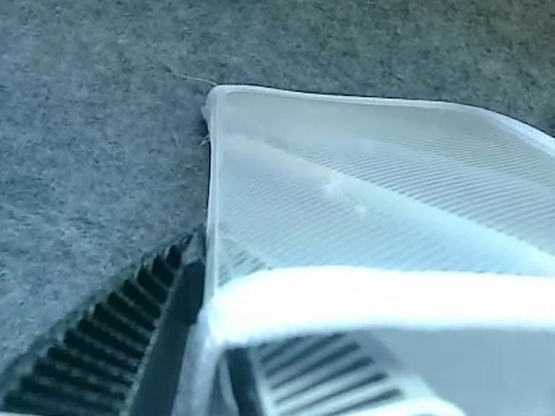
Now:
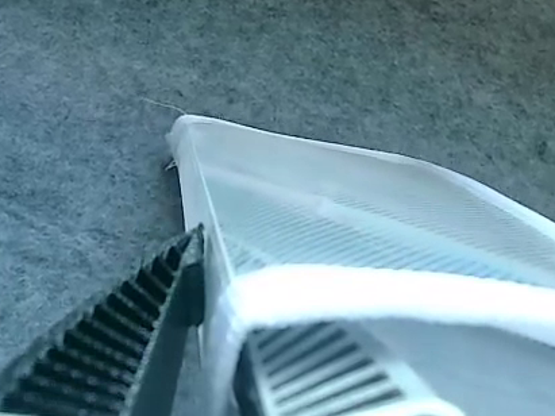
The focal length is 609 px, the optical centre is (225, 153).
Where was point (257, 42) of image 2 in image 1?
[250, 12]
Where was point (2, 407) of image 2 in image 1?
on the gripper
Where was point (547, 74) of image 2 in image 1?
out of view
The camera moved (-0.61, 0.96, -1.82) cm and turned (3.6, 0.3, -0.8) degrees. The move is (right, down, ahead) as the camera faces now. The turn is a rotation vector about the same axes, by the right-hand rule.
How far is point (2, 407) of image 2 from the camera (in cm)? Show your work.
In image 1: it moves with the camera, so can't triangulate
Estimated depth ≈ 8.1 cm
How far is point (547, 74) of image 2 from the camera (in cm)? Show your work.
In image 1: out of view, so can't triangulate
Estimated depth ≈ 42.1 cm
